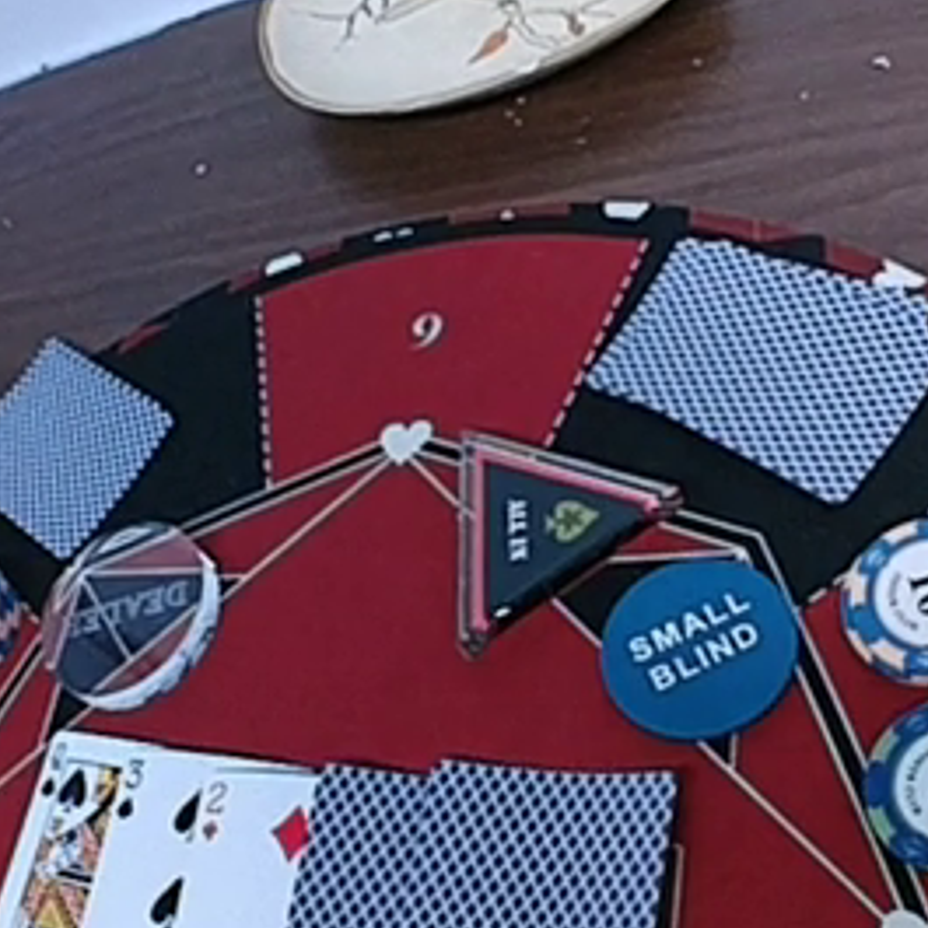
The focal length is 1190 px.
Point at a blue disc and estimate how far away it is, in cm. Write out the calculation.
Position in the image: (702, 646)
Endpoints: (604, 651), (796, 651)
Span in the image = 796 - 604 = 192 px
Physical span ~ 4.7 cm
Depth = focal length * physical span / span in the image = 1190 * 4.7 / 192 = 29.1 cm
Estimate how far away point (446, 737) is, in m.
0.294
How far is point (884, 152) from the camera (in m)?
0.362
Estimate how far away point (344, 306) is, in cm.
40.3
